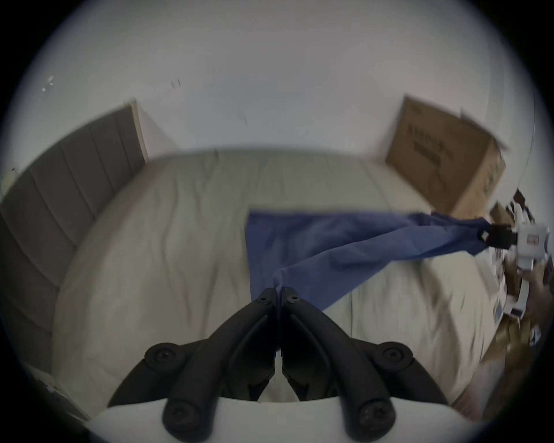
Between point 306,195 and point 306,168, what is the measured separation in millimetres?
188

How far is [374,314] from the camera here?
24.3cm

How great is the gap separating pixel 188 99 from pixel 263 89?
0.368 m

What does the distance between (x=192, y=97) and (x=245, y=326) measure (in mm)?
910

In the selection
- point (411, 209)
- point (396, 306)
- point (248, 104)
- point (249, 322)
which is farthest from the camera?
point (248, 104)

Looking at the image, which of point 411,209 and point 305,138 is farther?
point 305,138

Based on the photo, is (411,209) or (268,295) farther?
(411,209)

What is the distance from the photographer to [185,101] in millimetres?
577

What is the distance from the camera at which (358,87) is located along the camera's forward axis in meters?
0.591

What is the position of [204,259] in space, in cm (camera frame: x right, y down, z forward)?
(-14.8, 7.7, 30.9)

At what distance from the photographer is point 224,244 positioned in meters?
0.340

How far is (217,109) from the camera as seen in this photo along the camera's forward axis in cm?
64.2

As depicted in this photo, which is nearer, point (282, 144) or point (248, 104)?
point (248, 104)

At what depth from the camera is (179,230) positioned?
1.174ft

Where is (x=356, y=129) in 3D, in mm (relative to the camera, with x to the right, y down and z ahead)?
(453, -534, 771)

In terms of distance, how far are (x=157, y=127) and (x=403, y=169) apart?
1411 millimetres

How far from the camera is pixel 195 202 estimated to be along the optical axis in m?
0.435

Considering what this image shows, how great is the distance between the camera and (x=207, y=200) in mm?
444

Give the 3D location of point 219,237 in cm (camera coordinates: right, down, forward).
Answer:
(-13.0, 3.4, 35.3)

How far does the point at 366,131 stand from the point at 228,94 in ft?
2.560

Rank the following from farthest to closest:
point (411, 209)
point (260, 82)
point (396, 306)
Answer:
1. point (260, 82)
2. point (411, 209)
3. point (396, 306)

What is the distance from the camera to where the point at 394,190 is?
58.3 centimetres

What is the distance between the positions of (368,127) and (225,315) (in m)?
1.079
